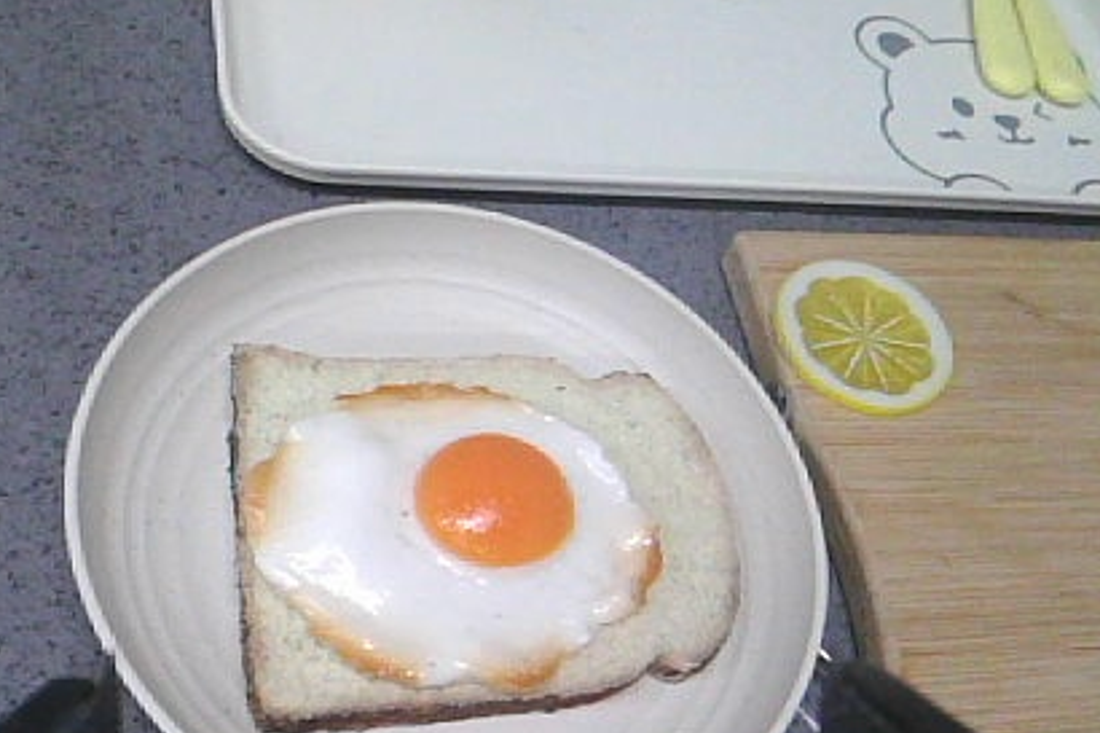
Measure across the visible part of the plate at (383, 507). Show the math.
Actual size ≈ 19.4 cm
Edge pixels: (97, 364), (793, 713)
Size in pixels = √((793 - 97)² + (713 - 364)²) = 779 px
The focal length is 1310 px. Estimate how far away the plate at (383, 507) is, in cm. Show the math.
Depth = focal length × actual size / size in pixels = 1310 × 19.4 / 779 = 32.6 cm
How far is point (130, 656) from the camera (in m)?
0.297
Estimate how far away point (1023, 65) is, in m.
0.529
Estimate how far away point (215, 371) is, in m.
0.367
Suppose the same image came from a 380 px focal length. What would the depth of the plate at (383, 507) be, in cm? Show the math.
Depth = focal length × actual size / size in pixels = 380 × 19.4 / 779 = 9.5 cm
